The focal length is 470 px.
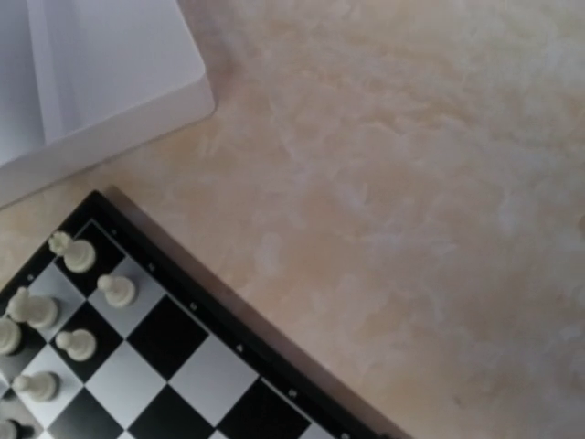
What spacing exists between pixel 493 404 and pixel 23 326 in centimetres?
25.1

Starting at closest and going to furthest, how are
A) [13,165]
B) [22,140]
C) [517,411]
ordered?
[517,411]
[13,165]
[22,140]

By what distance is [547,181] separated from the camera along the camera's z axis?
10.12 inches

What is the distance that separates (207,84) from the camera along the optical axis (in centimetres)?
26.3

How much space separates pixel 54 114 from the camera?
298 mm

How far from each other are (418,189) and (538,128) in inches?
3.68

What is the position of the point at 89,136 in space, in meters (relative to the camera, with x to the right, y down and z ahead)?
(-0.115, -0.048, 0.255)

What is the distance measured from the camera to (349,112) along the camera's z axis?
0.928 feet

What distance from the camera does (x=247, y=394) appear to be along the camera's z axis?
212 mm

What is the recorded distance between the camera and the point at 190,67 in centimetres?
30.3

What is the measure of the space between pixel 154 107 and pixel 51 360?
150 millimetres

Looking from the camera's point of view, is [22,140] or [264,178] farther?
[22,140]

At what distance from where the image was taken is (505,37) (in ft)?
0.97

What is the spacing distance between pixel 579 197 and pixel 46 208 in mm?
328

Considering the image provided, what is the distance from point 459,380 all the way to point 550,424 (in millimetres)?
55

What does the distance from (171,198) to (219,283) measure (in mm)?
60

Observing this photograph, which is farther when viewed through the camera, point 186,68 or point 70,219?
point 186,68

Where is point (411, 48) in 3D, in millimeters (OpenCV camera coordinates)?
(83, -115, 298)

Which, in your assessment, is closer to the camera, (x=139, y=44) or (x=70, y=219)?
(x=70, y=219)

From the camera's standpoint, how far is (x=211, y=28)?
31.7cm

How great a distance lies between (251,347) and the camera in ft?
0.72

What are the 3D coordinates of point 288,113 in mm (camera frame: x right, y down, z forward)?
(0, -66, 285)

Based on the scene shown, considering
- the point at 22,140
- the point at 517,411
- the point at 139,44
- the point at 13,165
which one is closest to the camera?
the point at 517,411
